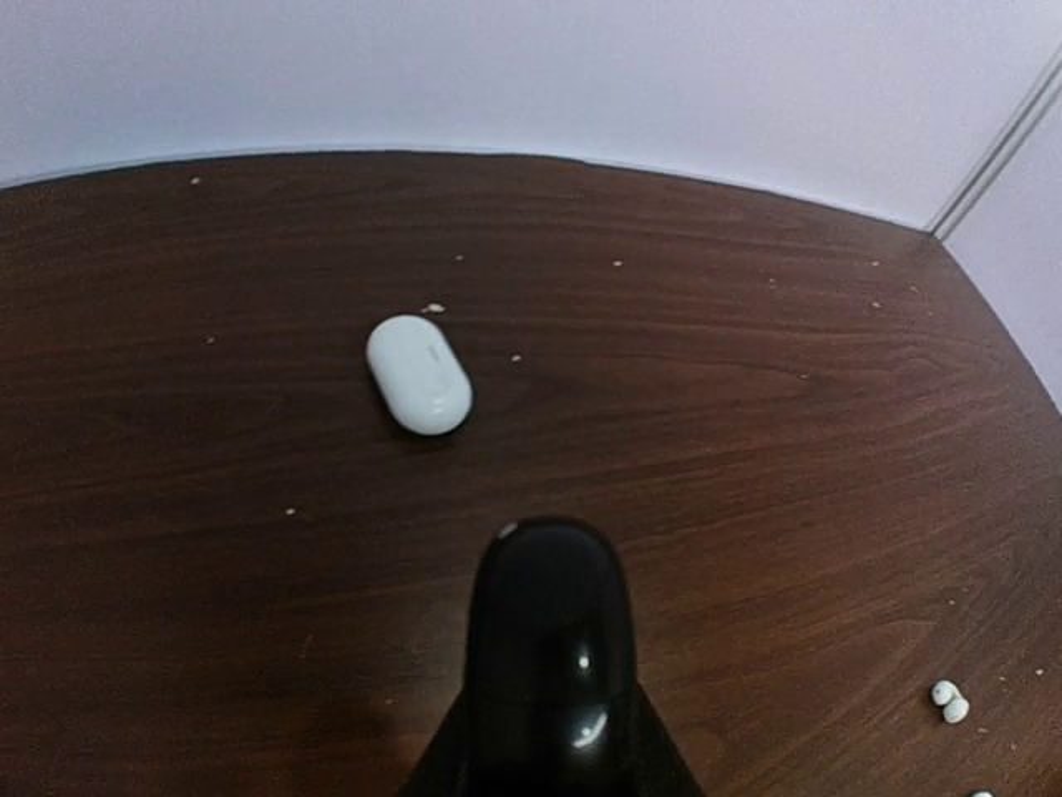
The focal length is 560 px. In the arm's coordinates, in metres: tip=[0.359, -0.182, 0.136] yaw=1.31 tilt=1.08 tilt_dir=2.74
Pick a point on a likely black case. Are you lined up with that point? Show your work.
Likely black case: pixel (548, 664)
Spot straight below the gripper: (551, 704)
Error right in the picture ~ -0.009 m
Error up in the picture ~ 0.001 m
Picture right, in the arm's axes = (cos(yaw), sin(yaw)) = (cos(1.31), sin(1.31)) = (0.258, 0.966)
Picture up, in the arm's axes = (-sin(yaw), cos(yaw)) = (-0.966, 0.258)
Move = error right * picture right + error up * picture up = -0.009 * (0.258, 0.966) + 0.001 * (-0.966, 0.258) = (-0.003, -0.008) m
Target = tip + move = (0.359, -0.182) + (-0.003, -0.008) = (0.356, -0.190) m
Length of the move = sqrt((-0.003)**2 + (-0.008)**2) = 0.009 m
Lined up (within 0.02 m)? 0.009 < 0.02, so yes
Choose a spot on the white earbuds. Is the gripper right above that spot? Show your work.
White earbuds: pixel (949, 703)
Spot straight below the gripper: (551, 704)
Error right in the picture ~ 0.277 m
Error up in the picture ~ -0.003 m
Picture right, in the arm's axes = (cos(yaw), sin(yaw)) = (cos(1.31), sin(1.31)) = (0.258, 0.966)
Picture up, in the arm's axes = (-sin(yaw), cos(yaw)) = (-0.966, 0.258)
Move = error right * picture right + error up * picture up = 0.277 * (0.258, 0.966) + (-0.003) * (-0.966, 0.258) = (0.074, 0.267) m
Target = tip + move = (0.359, -0.182) + (0.074, 0.267) = (0.433, 0.085) m
Length of the move = sqrt(0.074**2 + 0.267**2) = 0.277 m
Lined up (within 0.02 m)? 0.277 >= 0.02, so no
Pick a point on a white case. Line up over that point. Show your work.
White case: pixel (418, 374)
Spot straight below the gripper: (551, 704)
Error right in the picture ~ -0.038 m
Error up in the picture ~ 0.151 m
Picture right, in the arm's axes = (cos(yaw), sin(yaw)) = (cos(1.31), sin(1.31)) = (0.258, 0.966)
Picture up, in the arm's axes = (-sin(yaw), cos(yaw)) = (-0.966, 0.258)
Move = error right * picture right + error up * picture up = -0.038 * (0.258, 0.966) + 0.151 * (-0.966, 0.258) = (-0.156, 0.002) m
Target = tip + move = (0.359, -0.182) + (-0.156, 0.002) = (0.203, -0.180) m
Length of the move = sqrt((-0.156)**2 + 0.002**2) = 0.156 m
Lined up already (within 0.02 m)? 0.156 >= 0.02, so no
